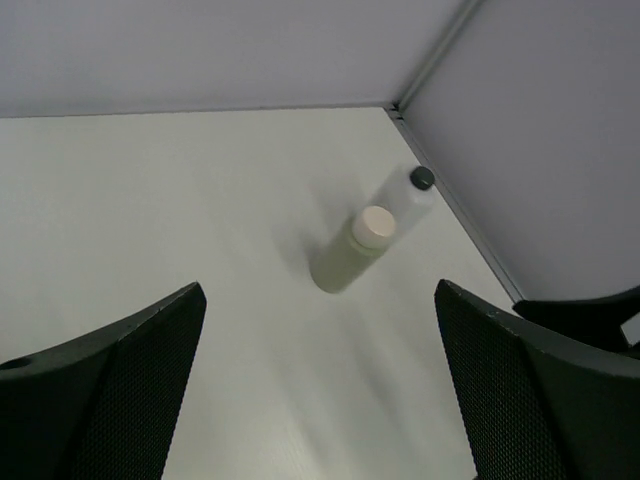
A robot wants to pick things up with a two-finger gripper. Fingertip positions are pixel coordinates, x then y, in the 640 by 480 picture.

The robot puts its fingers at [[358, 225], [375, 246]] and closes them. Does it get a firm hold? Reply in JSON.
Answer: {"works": false, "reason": "too_narrow"}

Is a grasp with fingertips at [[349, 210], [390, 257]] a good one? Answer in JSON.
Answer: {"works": true}

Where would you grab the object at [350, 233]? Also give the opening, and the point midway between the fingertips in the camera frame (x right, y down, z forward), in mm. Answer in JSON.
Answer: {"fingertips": [[347, 211], [386, 261]], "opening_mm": 84, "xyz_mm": [57, -10, 520]}

